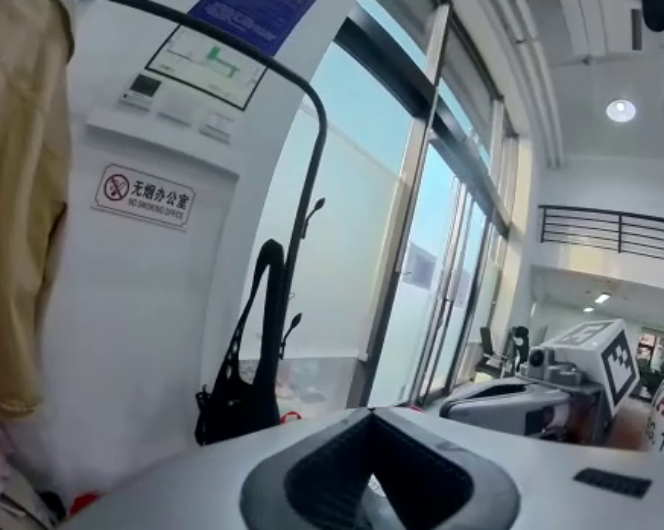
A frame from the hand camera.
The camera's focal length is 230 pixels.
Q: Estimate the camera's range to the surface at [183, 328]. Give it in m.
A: Roughly 0.589 m from the viewpoint.
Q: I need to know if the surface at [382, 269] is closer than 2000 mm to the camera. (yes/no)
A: yes
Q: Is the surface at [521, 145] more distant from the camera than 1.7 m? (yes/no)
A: yes
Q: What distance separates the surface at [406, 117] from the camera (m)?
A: About 1.578 m.
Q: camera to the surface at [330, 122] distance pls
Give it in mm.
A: About 1216 mm from the camera.
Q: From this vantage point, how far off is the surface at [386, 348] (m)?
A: It's 1.624 m away.
